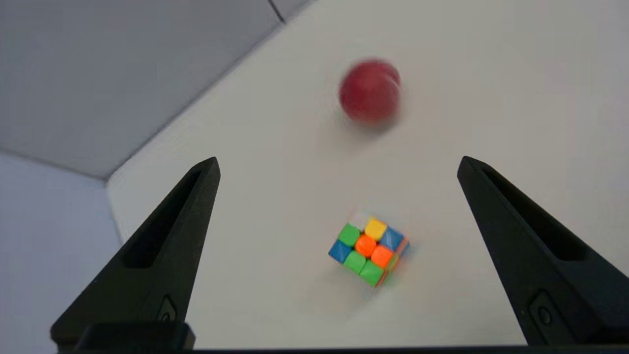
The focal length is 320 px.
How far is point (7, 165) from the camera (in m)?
0.41
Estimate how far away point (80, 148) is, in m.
0.48
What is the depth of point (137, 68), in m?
0.43
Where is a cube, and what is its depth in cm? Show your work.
Location: (370, 246)
Endpoints: (352, 270), (386, 223)
Apparent size = sqrt((386 - 352)^2 + (270 - 223)^2) = 58 px
Real size ≈ 5.5 cm
Distance = focal length * real size / apparent size = 320 * 5.5 / 58 = 30.3 cm
